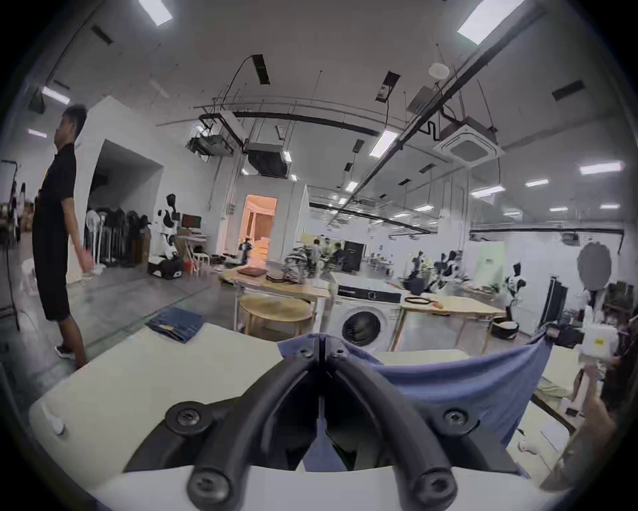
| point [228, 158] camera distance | 5.3 meters |
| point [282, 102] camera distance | 4.5 meters |
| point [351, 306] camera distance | 1.5 meters |
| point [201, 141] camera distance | 4.1 meters |
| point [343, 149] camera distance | 7.2 meters |
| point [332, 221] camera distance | 9.1 meters |
